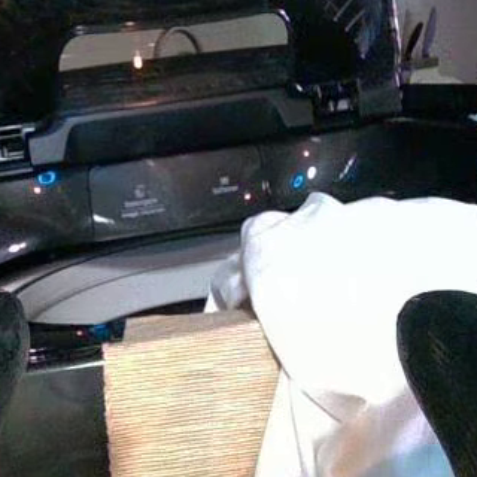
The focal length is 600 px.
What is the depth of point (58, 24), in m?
0.501
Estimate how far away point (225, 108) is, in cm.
59.1
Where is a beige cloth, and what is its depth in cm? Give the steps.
Pixel: (190, 379)
Opposite edges: (110, 462), (255, 460)
Size in pixels = √((255 - 110)² + (462 - 460)²) = 145 px
Actual size ≈ 5.0 cm
Distance from the camera = focal length × actual size / size in pixels = 600 × 5.0 / 145 = 20.7 cm
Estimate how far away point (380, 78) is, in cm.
59.5
